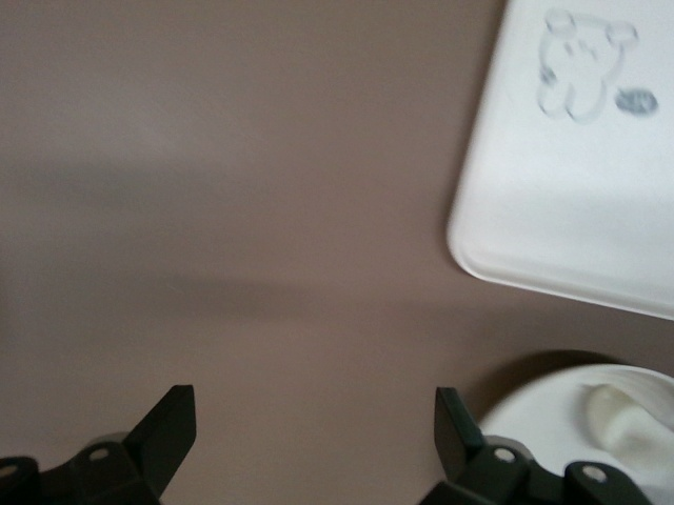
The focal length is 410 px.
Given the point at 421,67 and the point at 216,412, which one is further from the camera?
the point at 216,412

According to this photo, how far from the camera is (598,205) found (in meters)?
0.287

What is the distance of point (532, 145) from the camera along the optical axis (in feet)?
0.919

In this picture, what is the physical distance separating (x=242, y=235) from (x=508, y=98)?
21.1 cm

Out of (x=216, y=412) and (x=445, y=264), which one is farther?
(x=216, y=412)

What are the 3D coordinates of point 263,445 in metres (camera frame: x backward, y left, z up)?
(-0.345, 0.065, -0.160)

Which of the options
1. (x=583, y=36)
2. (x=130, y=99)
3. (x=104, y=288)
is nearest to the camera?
(x=583, y=36)

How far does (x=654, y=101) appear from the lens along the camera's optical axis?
27.2 cm

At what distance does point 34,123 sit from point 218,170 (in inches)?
5.52

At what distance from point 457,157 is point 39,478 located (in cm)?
27.5

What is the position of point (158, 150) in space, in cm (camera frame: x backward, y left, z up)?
(-29.8, 13.3, 7.8)

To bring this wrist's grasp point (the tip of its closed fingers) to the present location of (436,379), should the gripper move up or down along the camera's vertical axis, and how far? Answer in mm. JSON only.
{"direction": "down", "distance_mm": 35}

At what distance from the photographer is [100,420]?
348 millimetres

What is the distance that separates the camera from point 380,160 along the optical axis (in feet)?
0.957

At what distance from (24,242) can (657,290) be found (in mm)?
484

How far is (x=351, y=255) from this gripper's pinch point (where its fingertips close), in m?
0.157

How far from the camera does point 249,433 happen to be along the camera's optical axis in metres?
0.344

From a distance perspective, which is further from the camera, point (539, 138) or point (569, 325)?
point (569, 325)

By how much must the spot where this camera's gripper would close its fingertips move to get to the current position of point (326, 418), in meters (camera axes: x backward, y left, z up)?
(-0.173, 0.001, -0.071)

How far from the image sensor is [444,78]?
27.8 centimetres

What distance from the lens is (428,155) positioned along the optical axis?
0.289 meters

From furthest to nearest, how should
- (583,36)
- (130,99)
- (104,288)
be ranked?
1. (104,288)
2. (130,99)
3. (583,36)

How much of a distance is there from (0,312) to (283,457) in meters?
0.262

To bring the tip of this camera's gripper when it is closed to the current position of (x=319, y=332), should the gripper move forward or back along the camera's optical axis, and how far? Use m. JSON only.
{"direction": "forward", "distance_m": 0.157}

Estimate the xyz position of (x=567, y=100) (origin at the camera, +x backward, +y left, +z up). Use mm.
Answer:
(-273, -153, 106)

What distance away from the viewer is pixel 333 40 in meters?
0.276

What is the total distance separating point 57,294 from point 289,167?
0.704 ft
